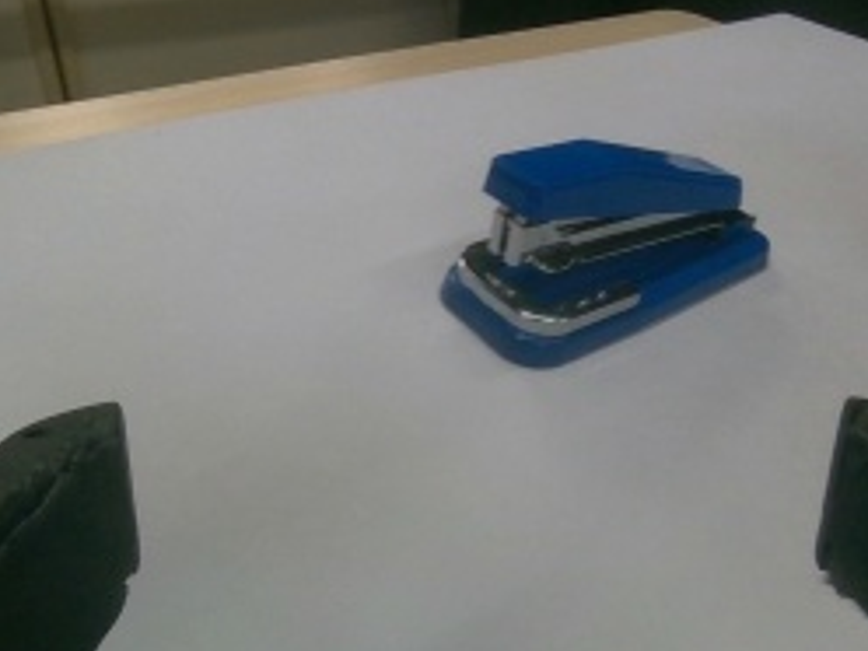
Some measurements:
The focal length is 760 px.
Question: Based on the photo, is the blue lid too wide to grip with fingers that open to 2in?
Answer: no

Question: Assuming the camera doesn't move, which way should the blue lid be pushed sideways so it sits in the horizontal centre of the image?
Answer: left

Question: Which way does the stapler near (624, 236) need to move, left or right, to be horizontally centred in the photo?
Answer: left

